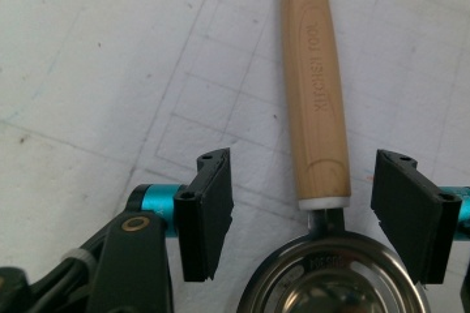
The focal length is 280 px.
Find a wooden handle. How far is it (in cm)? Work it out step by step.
Pixel: (312, 77)
Edge pixels: (289, 106), (340, 101)
Apparent size = √((340 - 289)² + (106 - 101)²) = 51 px
Actual size ≈ 2.0 cm
Depth = focal length · actual size / apparent size = 280 · 2.0 / 51 = 11.0 cm
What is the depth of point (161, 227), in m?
0.065
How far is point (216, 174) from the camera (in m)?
0.080
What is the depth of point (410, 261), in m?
0.077
